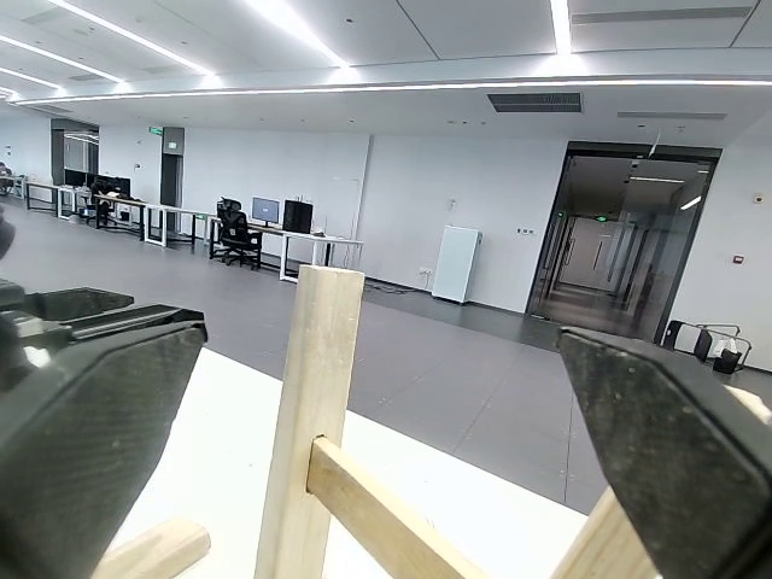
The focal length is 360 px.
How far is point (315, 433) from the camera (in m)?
0.19
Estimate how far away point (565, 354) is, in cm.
8.8
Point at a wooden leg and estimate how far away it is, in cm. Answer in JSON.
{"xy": [326, 319], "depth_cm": 19.0}
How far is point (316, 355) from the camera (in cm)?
18.7
